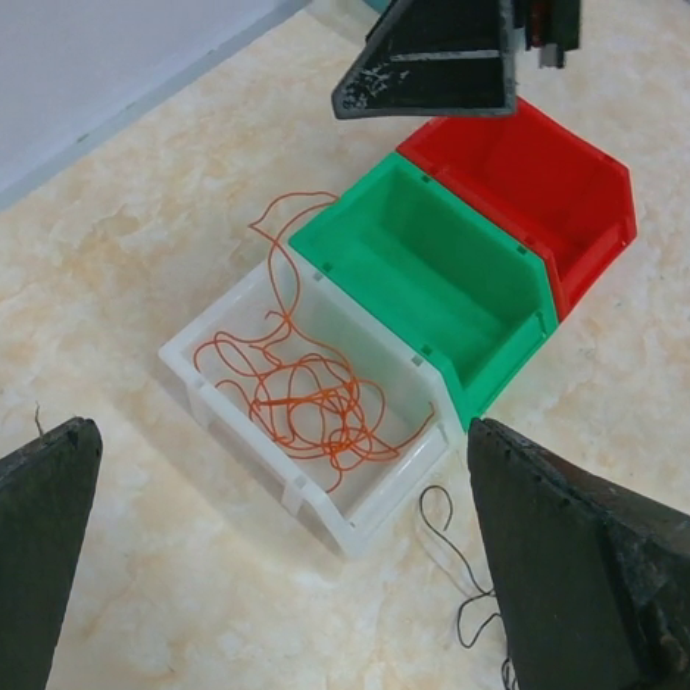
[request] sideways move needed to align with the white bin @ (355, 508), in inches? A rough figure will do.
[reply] Close to 2 inches to the right.
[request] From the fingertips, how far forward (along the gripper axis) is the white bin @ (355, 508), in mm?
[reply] 109 millimetres more.
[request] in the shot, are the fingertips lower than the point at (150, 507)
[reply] No.
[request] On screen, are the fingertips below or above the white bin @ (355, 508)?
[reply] In the image, the fingertips are above the white bin @ (355, 508).
